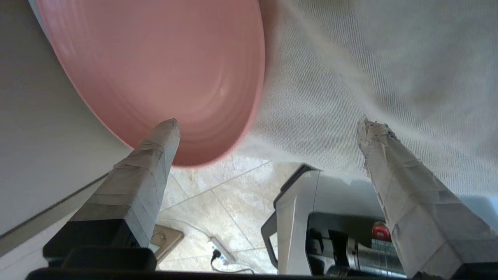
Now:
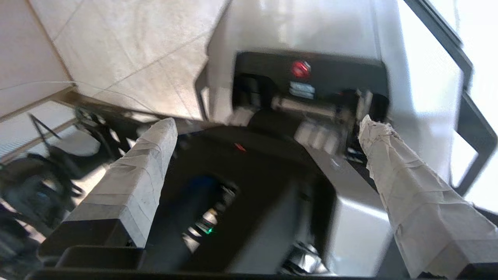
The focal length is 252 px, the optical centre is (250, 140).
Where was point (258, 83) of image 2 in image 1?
[330, 233]
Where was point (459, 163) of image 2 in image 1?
out of view
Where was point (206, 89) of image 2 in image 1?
[274, 236]
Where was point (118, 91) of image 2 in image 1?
[170, 215]
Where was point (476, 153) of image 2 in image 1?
out of view
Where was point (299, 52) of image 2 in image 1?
[376, 217]
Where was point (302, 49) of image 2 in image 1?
[379, 215]
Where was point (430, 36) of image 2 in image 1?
out of view
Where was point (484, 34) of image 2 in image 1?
out of view
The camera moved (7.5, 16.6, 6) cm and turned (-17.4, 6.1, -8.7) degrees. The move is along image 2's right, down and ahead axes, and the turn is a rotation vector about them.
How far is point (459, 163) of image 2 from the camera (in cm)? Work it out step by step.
Same point in image 1: out of view, so can't triangulate
Depth by eye ≈ 40.3 cm
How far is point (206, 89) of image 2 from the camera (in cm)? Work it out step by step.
Same point in image 1: (274, 236)
Lens distortion: small
Without the rotation = (274, 236) rotated by (17.4, -6.1, 8.7) degrees = (238, 156)
Disparity in y = 156 - 89 = 67 px
Pixels from centre = 156 - 140 = 16 px
Depth = (focal length * move down - pixels from centre * move ahead) / disparity = (252 * 16.6 - 16 * 6) / 67 = (4183.2 - 96) / 67 = 4087.2 / 67 = 61.0 cm
